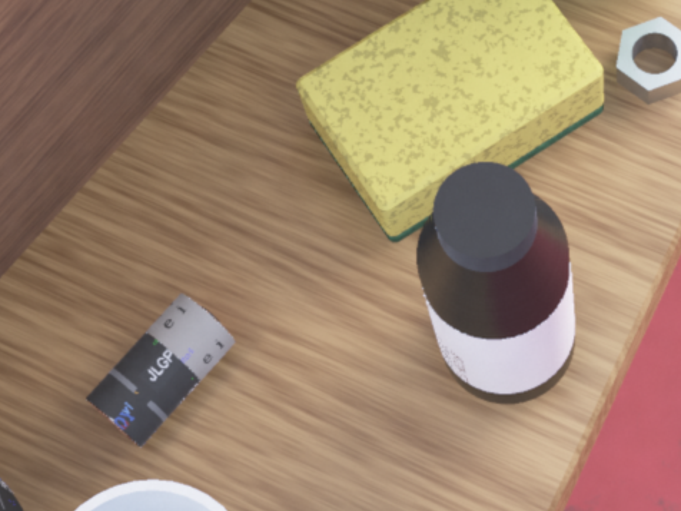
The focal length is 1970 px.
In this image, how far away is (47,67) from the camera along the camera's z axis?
2.174 ft

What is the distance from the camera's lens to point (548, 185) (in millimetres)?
714

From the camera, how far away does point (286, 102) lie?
0.74 m

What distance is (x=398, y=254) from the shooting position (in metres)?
0.71

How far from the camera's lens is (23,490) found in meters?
0.70

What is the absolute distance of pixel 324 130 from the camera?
70.1 centimetres

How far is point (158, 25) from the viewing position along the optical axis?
0.71 meters

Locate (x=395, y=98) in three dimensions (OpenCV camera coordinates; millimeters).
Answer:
(19, -56, 693)

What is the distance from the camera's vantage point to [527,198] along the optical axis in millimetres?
573

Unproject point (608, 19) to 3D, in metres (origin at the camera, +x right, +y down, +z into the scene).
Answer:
(0.100, -0.088, 0.732)

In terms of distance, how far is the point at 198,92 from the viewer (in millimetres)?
745
